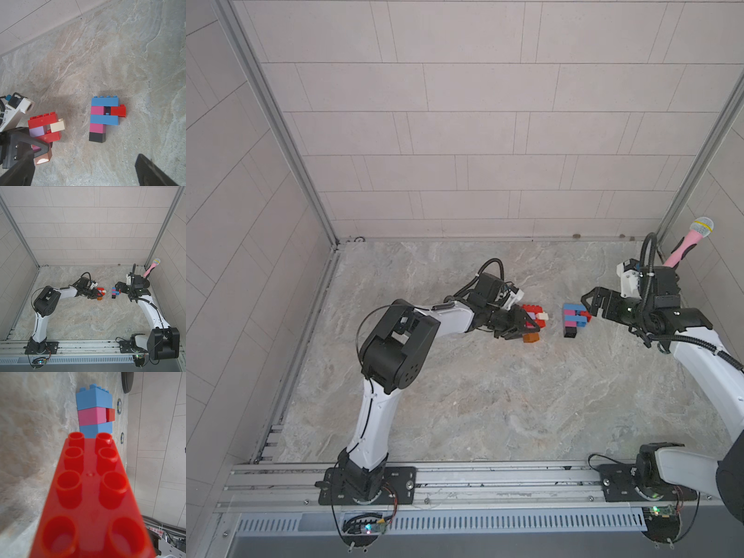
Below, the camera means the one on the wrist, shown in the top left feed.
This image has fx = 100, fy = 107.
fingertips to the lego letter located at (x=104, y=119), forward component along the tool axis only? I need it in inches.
5.2 in
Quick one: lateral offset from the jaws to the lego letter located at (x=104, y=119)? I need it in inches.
right 1.7 in
